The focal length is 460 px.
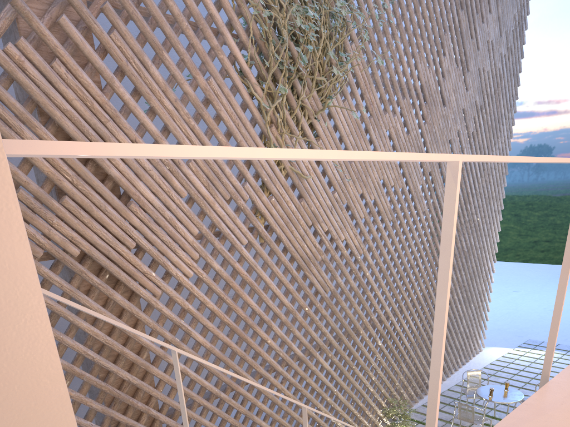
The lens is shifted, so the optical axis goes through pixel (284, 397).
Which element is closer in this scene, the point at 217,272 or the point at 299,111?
the point at 217,272

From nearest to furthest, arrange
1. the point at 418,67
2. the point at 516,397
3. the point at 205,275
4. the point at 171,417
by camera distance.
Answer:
the point at 205,275
the point at 171,417
the point at 418,67
the point at 516,397

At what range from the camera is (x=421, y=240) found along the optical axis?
3.63 meters

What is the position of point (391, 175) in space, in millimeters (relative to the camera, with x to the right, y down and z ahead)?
(707, -1475, 3039)

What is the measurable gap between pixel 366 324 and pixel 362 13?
170 cm

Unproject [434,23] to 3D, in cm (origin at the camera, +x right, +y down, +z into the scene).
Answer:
(99, -247, 302)

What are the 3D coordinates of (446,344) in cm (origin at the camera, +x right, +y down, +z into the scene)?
(160, -52, 455)

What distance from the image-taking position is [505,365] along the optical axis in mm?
5039

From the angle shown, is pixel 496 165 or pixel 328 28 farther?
pixel 496 165

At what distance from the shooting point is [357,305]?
10.0ft

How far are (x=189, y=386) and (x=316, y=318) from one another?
3.10ft

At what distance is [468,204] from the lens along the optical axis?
4164 mm

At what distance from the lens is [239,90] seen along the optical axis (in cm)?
195

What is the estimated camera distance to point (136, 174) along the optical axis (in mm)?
1684

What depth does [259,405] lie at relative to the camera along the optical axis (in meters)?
2.51

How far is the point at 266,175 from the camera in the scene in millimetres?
2161

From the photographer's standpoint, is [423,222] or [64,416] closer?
[64,416]

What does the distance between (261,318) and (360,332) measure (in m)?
1.04

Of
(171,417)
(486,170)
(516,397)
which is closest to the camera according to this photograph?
(171,417)

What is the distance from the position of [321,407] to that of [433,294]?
74.6 inches

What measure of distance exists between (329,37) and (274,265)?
1.21 meters

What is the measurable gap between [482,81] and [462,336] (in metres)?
2.27

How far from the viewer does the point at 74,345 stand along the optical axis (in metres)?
1.63
